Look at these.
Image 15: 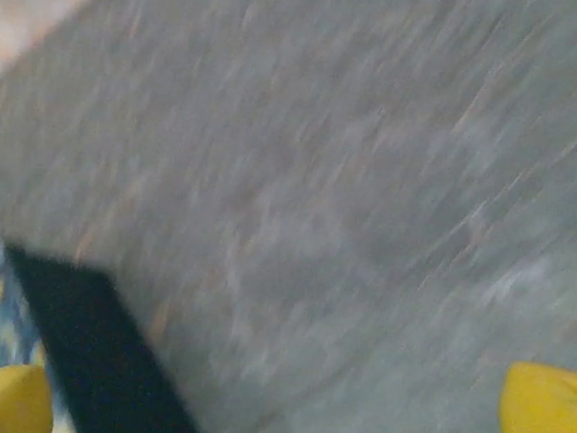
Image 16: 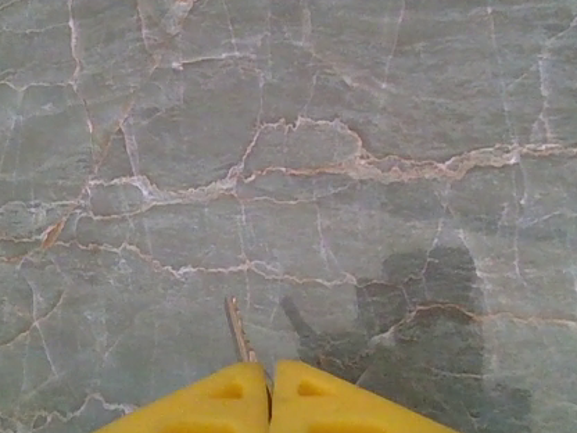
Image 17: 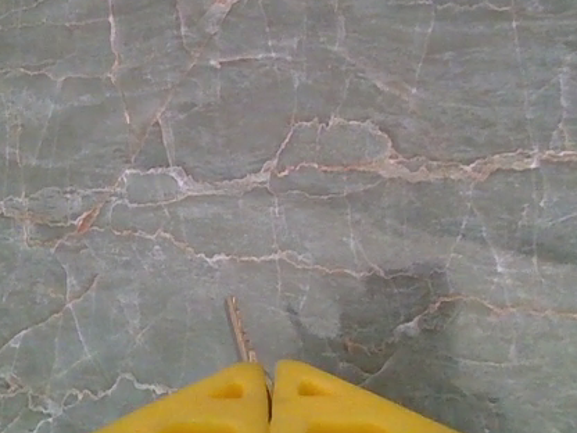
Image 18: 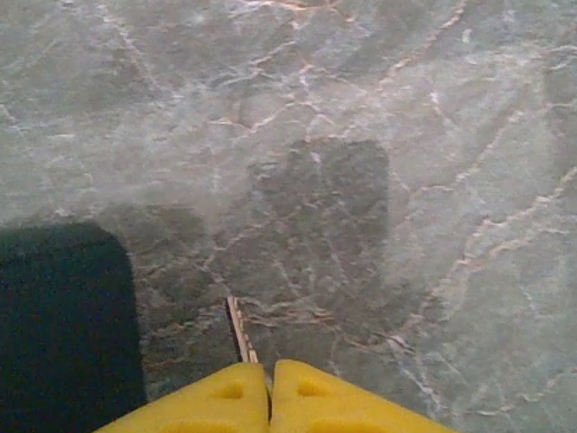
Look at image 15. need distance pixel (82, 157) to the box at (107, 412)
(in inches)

9.8

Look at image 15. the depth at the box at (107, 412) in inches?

9.9

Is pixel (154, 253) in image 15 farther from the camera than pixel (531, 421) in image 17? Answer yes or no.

yes

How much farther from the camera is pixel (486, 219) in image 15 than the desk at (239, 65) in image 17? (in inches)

2.8

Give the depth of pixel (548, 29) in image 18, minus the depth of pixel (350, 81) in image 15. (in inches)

-7.1

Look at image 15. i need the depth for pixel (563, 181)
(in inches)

8.4

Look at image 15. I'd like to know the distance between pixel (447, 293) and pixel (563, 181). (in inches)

2.5

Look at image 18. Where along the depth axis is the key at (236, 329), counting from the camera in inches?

4.6

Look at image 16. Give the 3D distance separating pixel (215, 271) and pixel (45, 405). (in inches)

2.3

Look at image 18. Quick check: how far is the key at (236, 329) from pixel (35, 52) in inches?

3.0

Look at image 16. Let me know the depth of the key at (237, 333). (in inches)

5.4

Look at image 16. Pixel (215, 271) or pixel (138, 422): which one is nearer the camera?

pixel (138, 422)

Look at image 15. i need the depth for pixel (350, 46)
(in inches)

11.7

